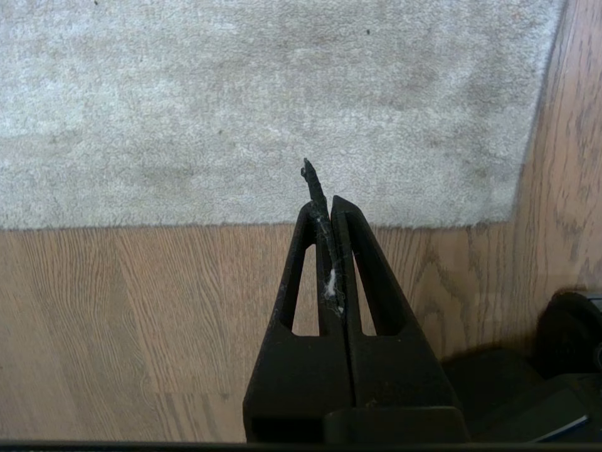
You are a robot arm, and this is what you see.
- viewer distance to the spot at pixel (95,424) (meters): 0.638
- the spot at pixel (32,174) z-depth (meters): 0.463
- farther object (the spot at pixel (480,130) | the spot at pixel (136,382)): spot at pixel (136,382)
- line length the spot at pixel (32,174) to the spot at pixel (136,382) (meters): 0.327
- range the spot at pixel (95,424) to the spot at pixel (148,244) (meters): 0.351
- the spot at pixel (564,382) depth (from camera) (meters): 0.354
